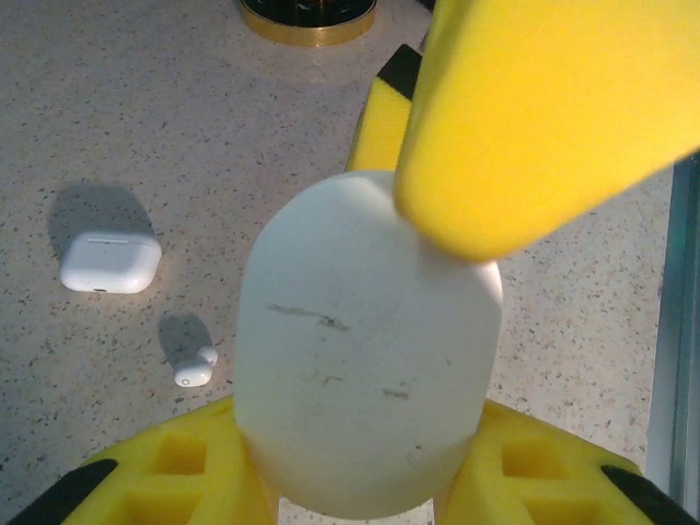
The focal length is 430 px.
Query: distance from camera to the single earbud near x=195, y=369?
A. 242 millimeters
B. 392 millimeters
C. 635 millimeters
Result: A.
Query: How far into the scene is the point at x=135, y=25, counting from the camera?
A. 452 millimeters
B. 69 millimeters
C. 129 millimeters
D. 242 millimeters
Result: A.
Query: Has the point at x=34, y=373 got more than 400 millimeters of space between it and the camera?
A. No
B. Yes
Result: A.
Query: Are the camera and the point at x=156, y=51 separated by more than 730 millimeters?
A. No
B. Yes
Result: A.
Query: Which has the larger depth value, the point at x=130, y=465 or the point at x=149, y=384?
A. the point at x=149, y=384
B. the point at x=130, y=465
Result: A.
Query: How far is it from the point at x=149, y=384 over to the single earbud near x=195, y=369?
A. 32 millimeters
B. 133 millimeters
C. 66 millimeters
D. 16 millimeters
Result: A.
